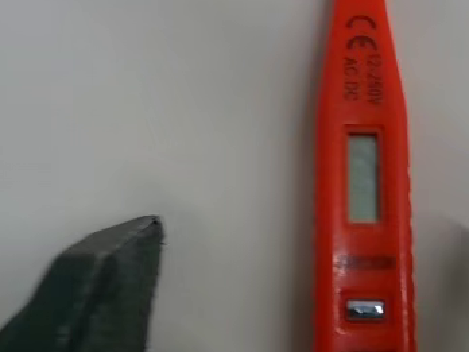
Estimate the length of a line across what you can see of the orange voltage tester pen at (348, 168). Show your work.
Actual size: about 1.6 cm
Endpoints: (317, 168), (407, 168)
Apparent size = 407 - 317 = 90 px
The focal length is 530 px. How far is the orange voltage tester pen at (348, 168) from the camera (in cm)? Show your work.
Distance from the camera = focal length * actual size / apparent size = 530 * 1.6 / 90 = 9.4 cm
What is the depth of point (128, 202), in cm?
9.9
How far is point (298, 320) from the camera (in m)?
0.097
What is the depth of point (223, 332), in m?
0.094
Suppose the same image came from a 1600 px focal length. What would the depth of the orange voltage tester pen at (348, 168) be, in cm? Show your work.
Distance from the camera = focal length * actual size / apparent size = 1600 * 1.6 / 90 = 28.4 cm
